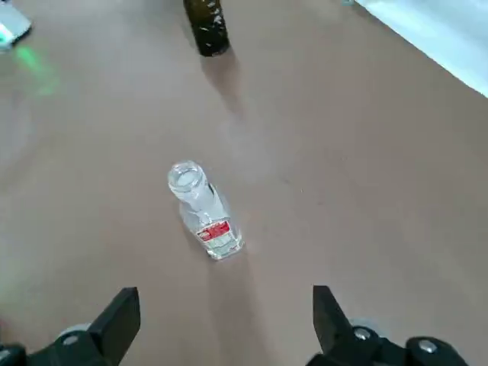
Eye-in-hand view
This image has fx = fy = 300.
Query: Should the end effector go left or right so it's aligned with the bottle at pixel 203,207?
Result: Left.
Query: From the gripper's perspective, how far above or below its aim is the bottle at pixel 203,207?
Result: 0.004 m up.
